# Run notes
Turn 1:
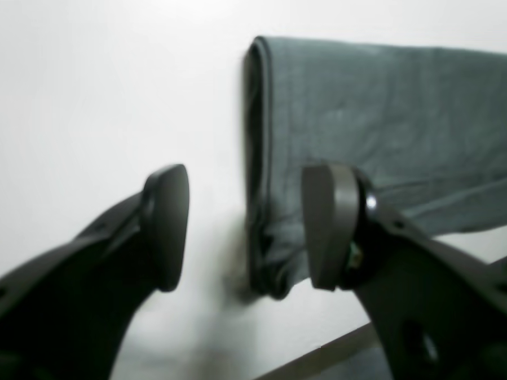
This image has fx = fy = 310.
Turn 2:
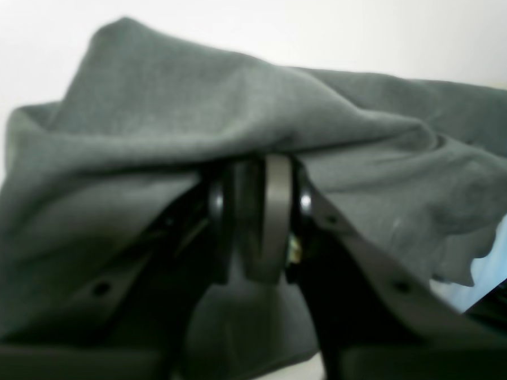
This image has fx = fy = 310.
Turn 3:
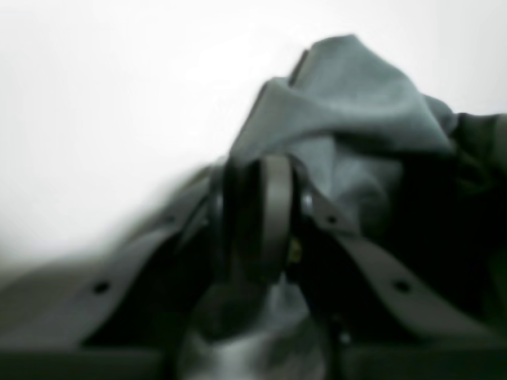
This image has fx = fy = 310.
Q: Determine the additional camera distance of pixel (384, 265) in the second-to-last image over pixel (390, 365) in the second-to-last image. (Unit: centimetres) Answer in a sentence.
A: Pixel (384, 265) in the second-to-last image is 3 cm farther back.
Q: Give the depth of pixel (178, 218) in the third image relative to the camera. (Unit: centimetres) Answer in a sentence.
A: Pixel (178, 218) in the third image sits about 9 cm away.
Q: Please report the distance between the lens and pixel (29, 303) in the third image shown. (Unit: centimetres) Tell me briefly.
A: 10 cm or so.
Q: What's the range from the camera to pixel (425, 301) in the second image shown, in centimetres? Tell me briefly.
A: Close to 6 cm.
